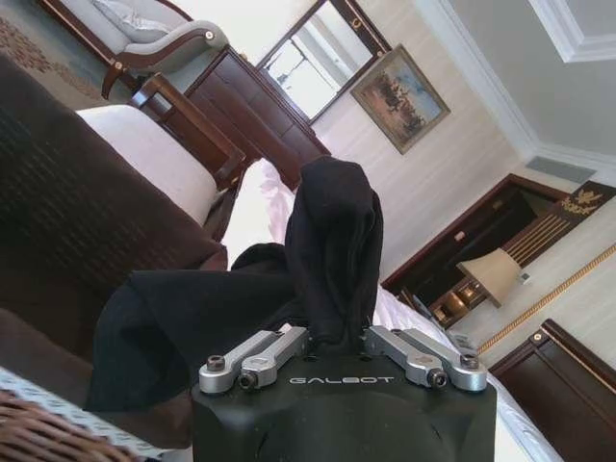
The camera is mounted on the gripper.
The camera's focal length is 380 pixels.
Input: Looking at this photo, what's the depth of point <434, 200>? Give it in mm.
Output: 3935 millimeters
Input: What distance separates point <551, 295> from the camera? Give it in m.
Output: 2.636 meters
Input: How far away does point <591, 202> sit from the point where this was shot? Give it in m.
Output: 2.900 meters
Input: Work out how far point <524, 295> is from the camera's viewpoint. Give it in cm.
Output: 279.6 centimeters
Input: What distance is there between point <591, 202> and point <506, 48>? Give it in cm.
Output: 139.7 centimeters
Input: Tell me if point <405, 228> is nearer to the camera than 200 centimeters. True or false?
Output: false
